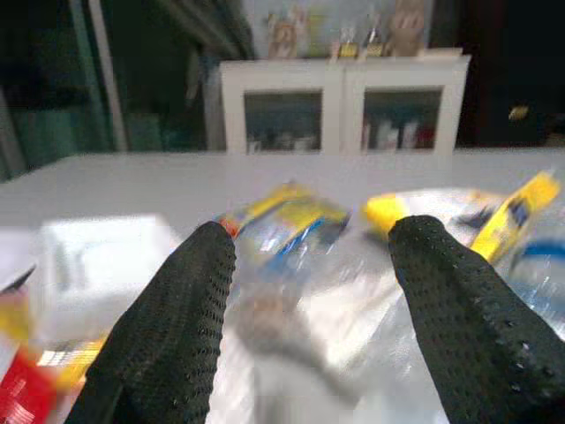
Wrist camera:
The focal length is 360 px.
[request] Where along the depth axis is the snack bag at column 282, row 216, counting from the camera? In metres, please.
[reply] 0.322 m
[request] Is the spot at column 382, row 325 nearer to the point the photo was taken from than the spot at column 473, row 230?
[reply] yes
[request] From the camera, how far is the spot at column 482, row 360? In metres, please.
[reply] 0.062 m
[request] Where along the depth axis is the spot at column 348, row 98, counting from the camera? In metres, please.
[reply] 1.085 m
